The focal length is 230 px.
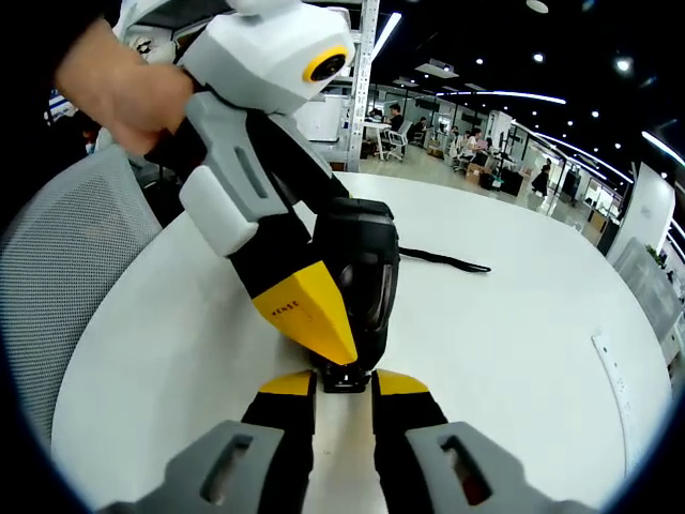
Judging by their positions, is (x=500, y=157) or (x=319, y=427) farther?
(x=500, y=157)

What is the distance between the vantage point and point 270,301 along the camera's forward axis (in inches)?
3.06

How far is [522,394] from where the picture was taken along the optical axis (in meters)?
0.11

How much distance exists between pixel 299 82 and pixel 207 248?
0.20 m

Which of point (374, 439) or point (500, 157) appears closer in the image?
point (374, 439)

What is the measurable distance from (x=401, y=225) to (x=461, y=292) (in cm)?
12.9

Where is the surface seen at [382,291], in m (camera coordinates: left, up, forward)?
(-0.017, -0.013, 0.107)

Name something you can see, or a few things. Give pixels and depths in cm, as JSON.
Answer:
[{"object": "round black tape measure", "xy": [366, 269], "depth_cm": 10.4}]

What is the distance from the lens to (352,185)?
15.86 inches

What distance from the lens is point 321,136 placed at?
1000 millimetres

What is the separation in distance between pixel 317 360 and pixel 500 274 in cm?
23.4

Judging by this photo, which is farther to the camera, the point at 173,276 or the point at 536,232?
the point at 536,232

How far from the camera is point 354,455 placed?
0.297ft

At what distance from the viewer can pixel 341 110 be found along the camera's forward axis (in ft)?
3.02

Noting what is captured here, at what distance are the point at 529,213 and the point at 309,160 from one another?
64.5cm

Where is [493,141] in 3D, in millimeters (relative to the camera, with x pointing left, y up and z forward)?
(-3710, 3124, 4222)

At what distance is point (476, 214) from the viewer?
0.38 metres

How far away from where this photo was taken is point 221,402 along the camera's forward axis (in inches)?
4.05
